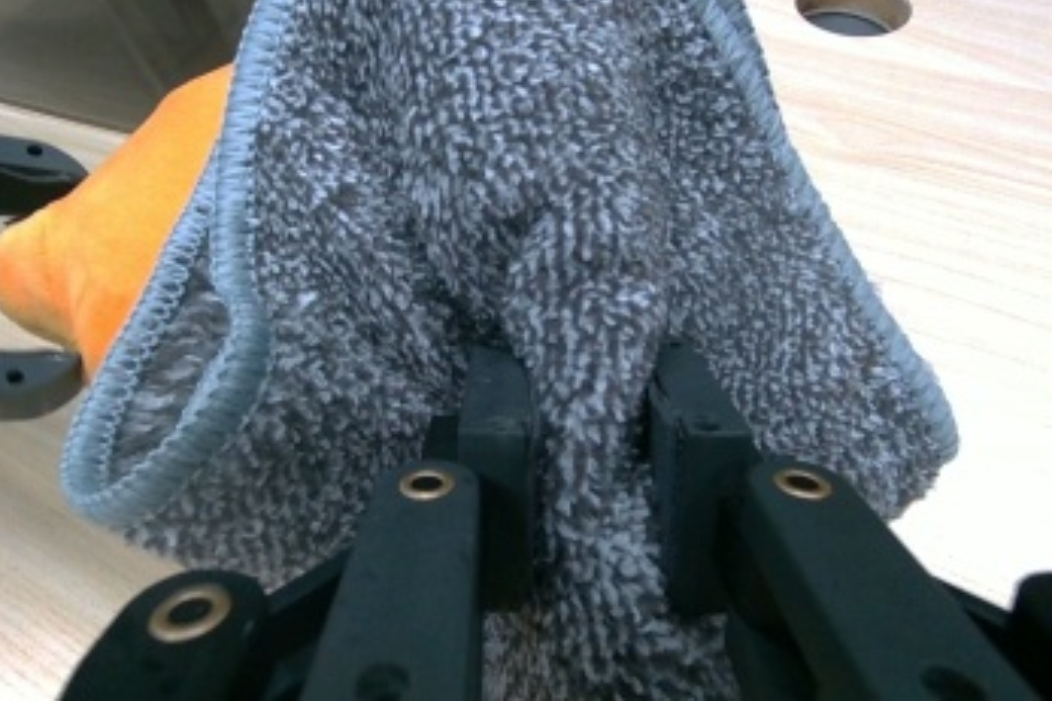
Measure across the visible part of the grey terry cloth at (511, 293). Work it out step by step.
True size ≈ 12.2 cm
Edge pixels: (211, 163), (931, 477)
Apparent size = √((931 − 211)² + (477 − 163)²) = 785 px
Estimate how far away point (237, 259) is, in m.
0.087
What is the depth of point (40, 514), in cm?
19.0
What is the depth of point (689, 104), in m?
0.109
